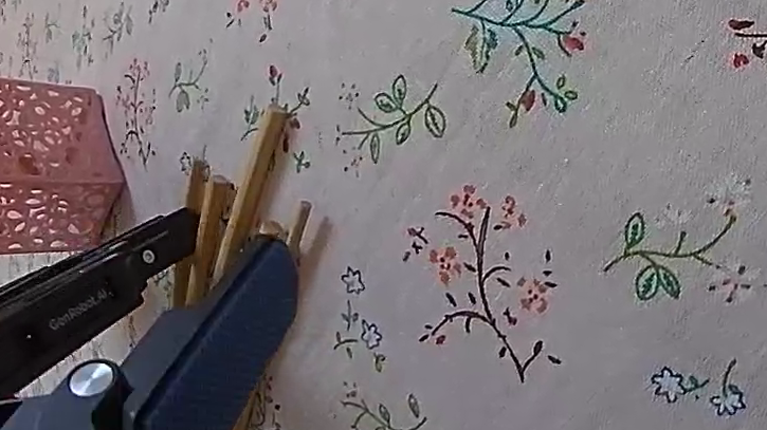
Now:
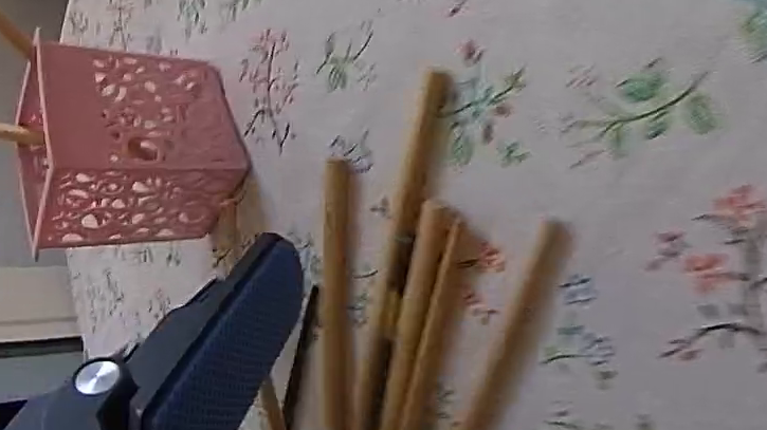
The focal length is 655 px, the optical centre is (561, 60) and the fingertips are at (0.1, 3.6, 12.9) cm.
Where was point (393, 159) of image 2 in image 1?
[224, 171]
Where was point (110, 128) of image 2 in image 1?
[4, 146]
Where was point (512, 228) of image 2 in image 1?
[302, 228]
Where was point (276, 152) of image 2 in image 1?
[142, 168]
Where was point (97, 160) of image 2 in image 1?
out of view
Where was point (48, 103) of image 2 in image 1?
out of view
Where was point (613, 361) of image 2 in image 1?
[383, 346]
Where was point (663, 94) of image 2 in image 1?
[406, 105]
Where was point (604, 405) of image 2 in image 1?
[382, 386]
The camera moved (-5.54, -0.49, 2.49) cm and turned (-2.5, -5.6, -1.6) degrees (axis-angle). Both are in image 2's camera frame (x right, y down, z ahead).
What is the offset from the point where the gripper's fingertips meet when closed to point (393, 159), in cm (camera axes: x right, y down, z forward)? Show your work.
Same point in image 1: (224, 171)
Lens distortion: too large to triangulate
Depth ≈ 22.6 cm
Right of the camera ≈ -6.0 cm
Down from the camera ≈ 3.5 cm
Offset = (right, down, depth) - fingertips = (-6.0, 3.5, 22.6) - (0.1, 3.6, 12.9) = (-6.1, -0.1, 9.7) cm
Would closing now pinch that exact spot? no
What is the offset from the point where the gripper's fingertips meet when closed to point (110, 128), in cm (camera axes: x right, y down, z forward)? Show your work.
Same point in image 1: (4, 146)
Lens distortion: too large to triangulate
Depth ≈ 22.8 cm
Right of the camera ≈ -19.1 cm
Down from the camera ≈ 2.9 cm
Offset = (right, down, depth) - fingertips = (-19.1, 2.9, 22.8) - (0.1, 3.6, 12.9) = (-19.2, -0.7, 9.9) cm
Would closing now pinch that exact spot? no
